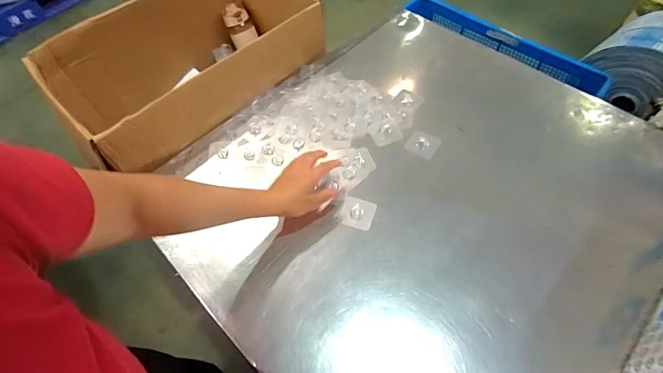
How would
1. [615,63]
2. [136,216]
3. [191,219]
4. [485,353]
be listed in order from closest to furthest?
[136,216] < [191,219] < [485,353] < [615,63]

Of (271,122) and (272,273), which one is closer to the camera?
(272,273)

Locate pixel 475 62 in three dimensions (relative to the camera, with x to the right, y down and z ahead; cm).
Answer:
(34.1, -29.2, 87.7)

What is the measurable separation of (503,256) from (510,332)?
109 millimetres

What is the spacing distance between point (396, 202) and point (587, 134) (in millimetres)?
436

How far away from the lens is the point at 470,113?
0.869m

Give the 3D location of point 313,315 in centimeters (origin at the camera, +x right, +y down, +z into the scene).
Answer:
(-2.7, 18.9, 54.4)

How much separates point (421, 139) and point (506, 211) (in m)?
0.199

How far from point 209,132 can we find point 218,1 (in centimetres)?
48.6

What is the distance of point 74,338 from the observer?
229 millimetres

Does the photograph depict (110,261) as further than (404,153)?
Yes

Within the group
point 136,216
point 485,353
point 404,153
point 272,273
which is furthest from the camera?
point 404,153

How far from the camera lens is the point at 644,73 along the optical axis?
4.495ft

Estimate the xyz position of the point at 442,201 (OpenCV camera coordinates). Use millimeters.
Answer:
(192, 26, 639)

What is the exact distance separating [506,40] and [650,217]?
3.060 feet

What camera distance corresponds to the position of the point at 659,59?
4.383 ft

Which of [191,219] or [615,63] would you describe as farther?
[615,63]

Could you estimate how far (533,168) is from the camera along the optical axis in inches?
31.04

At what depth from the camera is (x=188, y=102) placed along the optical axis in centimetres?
70.2

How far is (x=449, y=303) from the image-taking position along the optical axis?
547 millimetres

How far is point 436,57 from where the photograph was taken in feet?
2.954

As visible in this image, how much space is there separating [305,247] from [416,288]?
186 millimetres

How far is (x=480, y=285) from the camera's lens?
553 mm
